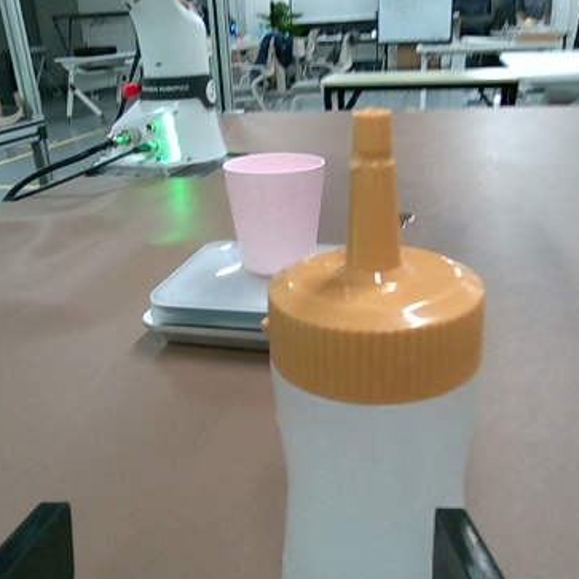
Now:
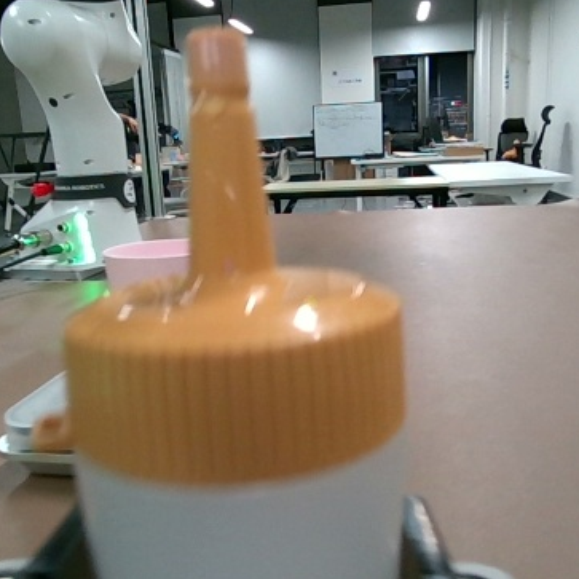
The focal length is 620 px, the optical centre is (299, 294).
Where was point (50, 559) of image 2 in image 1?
on the gripper
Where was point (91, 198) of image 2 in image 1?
[177, 99]
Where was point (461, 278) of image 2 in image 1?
[525, 184]
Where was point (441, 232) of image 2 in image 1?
[508, 135]
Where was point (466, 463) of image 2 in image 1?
[517, 349]
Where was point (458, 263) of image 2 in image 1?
[523, 169]
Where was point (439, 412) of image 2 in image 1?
[497, 307]
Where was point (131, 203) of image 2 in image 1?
[212, 103]
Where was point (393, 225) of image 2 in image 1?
[459, 126]
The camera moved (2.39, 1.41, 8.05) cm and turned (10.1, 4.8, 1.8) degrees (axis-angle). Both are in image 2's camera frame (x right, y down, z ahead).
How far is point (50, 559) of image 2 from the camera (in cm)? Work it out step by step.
Same point in image 1: it moves with the camera, so can't triangulate
Depth by eye: about 12.2 cm
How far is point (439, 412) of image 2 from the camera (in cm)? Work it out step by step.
Same point in image 1: (497, 307)
Lens distortion: small
Without the rotation = (497, 307) rotated by (-10.1, -4.8, -1.8) degrees = (446, 411)
Parallax in x = 446 - 439 = 7 px, too small to triangulate
Depth by eye: about 41.8 cm
